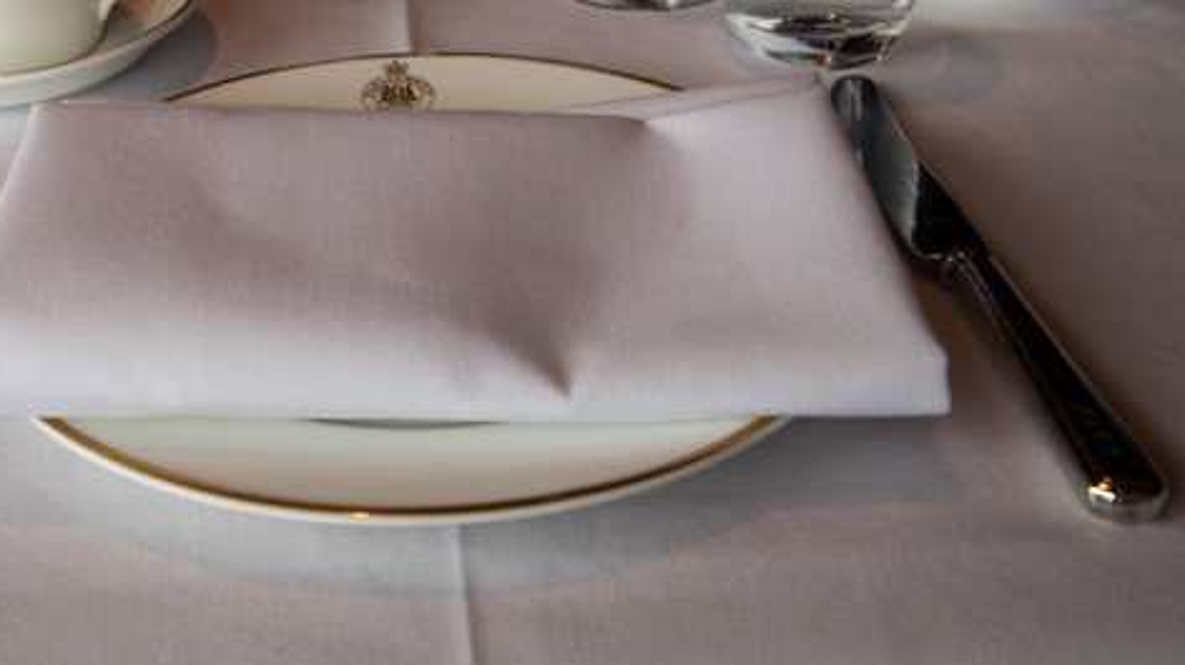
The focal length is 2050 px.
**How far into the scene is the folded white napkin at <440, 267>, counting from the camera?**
51.6 centimetres

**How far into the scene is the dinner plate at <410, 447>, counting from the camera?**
49.3 centimetres

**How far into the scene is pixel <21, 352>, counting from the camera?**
49.2 centimetres

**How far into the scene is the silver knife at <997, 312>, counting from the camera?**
54.7 centimetres

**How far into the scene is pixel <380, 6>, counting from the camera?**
76.3 centimetres

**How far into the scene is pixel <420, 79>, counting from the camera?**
65.6 centimetres

